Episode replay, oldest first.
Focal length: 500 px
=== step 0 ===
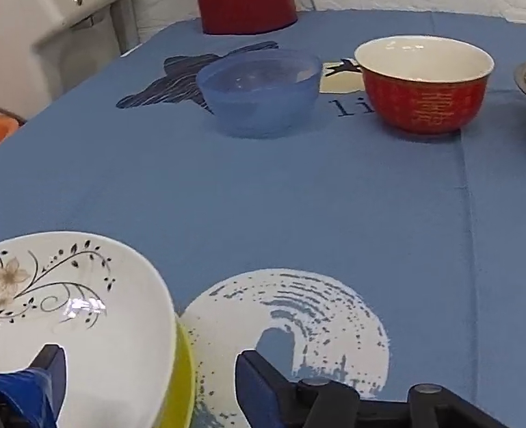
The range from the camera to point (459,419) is 0.081 m.
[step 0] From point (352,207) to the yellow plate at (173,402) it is 0.171 m.
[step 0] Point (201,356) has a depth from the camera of 0.220 m.
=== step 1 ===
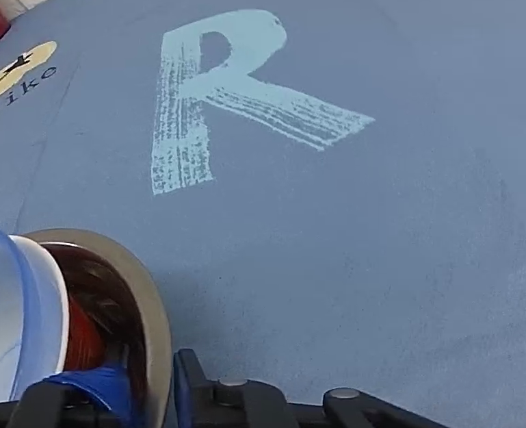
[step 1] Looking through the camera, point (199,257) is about 0.210 m away.
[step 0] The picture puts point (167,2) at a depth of 0.770 m.
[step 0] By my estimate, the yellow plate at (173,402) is 0.168 m from the camera.
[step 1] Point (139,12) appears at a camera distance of 0.458 m.
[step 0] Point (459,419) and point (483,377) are 0.132 m apart.
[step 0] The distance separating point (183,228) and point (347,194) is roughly 0.102 m.
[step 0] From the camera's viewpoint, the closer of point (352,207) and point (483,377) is point (483,377).
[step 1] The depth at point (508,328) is 0.146 m.
